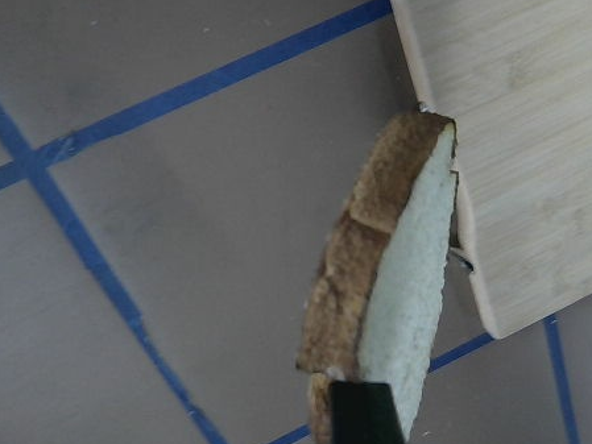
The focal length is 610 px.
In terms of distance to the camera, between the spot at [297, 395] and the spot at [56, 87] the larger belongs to the spot at [297, 395].
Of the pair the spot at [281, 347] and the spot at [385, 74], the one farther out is the spot at [281, 347].
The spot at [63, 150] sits 28.6 cm from the camera.
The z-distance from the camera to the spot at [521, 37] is 30.2 cm.
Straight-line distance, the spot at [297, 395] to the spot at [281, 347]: 4.2 cm.
